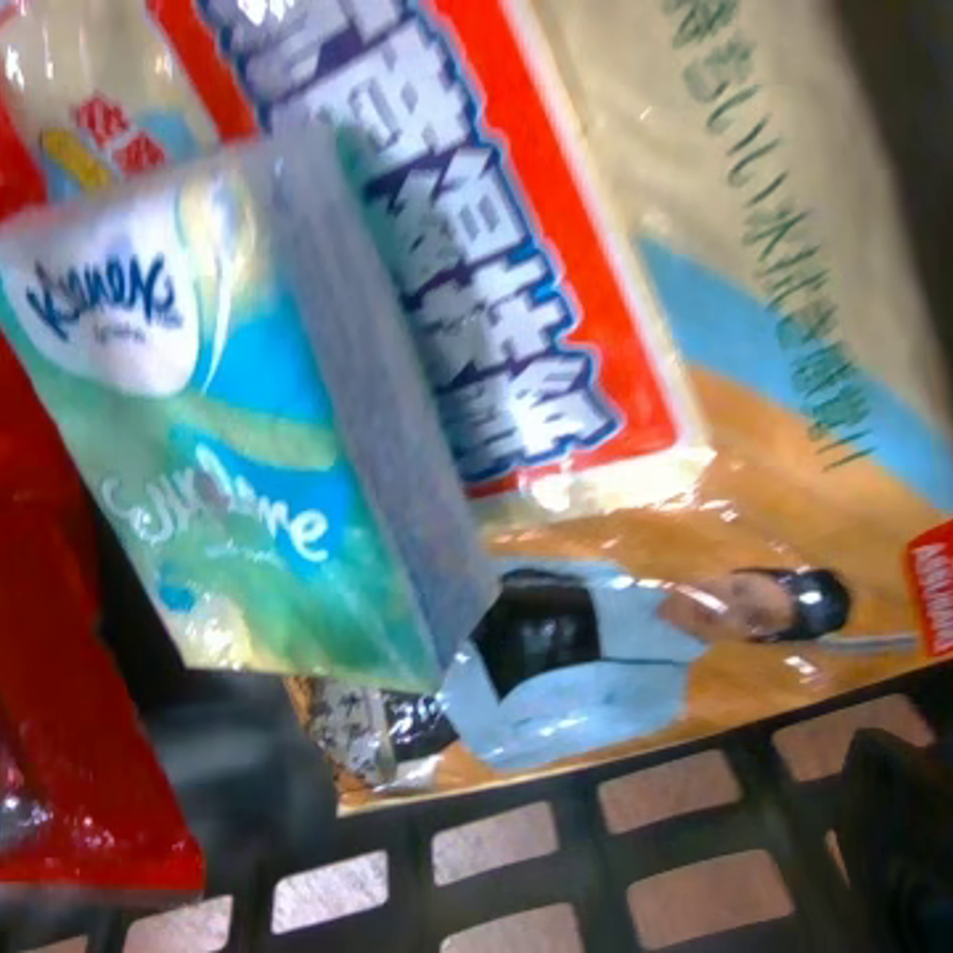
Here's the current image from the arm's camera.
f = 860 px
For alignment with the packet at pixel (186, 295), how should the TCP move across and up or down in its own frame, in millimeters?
27 mm to the left, 47 mm up

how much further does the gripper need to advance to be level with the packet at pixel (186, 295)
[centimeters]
3 cm

